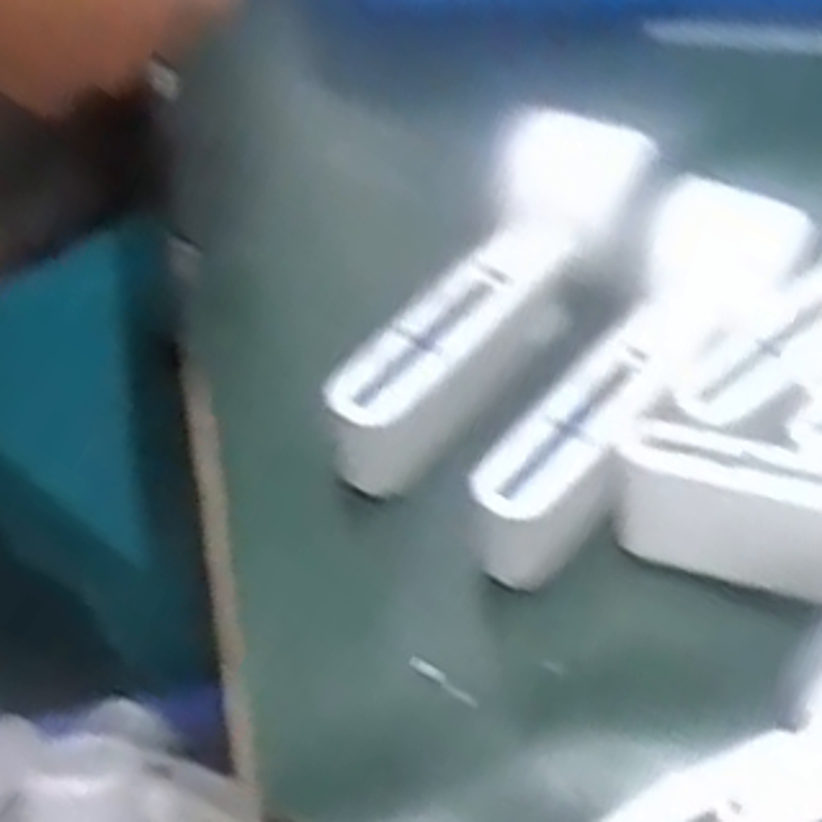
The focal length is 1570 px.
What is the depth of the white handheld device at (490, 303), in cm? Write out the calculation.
Opposite edges: (612, 123), (351, 488)
Real size ≈ 15.3 cm
Size in the image = √((612 − 351)² + (488 − 123)²) = 449 px
Distance from the camera = focal length × real size / size in the image = 1570 × 15.3 / 449 = 53.5 cm
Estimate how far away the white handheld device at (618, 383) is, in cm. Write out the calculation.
Opposite edges: (775, 199), (485, 573)
Real size ≈ 15.5 cm
Size in the image = √((775 − 485)² + (573 − 199)²) = 473 px
Distance from the camera = focal length × real size / size in the image = 1570 × 15.5 / 473 = 51.4 cm
